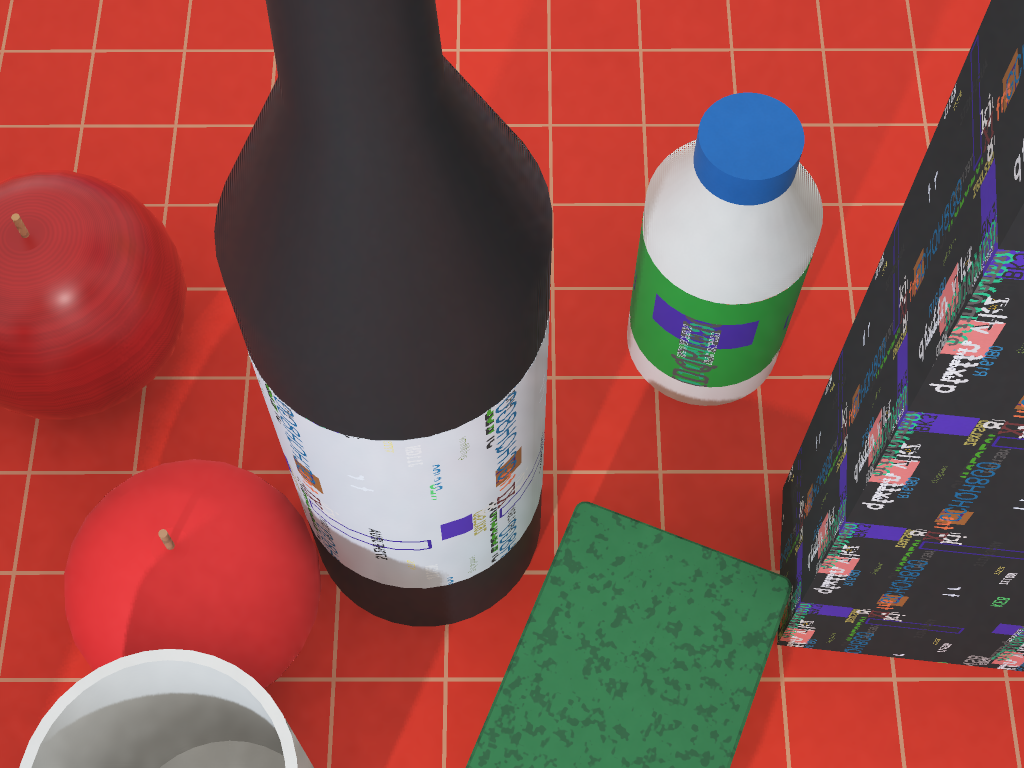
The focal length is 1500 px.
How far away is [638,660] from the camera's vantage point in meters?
0.44

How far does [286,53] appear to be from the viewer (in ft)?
0.88

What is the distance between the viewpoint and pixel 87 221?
46.9cm

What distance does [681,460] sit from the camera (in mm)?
512

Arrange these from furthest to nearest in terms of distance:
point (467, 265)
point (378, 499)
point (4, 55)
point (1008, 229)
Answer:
point (4, 55) > point (378, 499) > point (467, 265) > point (1008, 229)

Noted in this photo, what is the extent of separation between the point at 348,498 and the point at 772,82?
280 millimetres

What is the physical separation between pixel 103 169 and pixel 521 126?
0.16 metres

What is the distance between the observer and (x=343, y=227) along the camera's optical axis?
296mm

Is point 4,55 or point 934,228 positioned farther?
point 4,55

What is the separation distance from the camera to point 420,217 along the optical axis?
0.30 m

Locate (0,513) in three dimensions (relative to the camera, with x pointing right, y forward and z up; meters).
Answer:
(-0.172, 0.505, -0.044)

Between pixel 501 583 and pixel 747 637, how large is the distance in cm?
8.1

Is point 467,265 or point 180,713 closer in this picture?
point 467,265

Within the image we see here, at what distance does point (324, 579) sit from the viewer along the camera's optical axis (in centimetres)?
49.4

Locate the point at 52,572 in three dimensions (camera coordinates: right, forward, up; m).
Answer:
(-0.152, 0.495, -0.062)

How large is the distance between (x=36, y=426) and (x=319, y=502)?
0.16 metres

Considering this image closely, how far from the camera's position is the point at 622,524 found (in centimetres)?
46.1
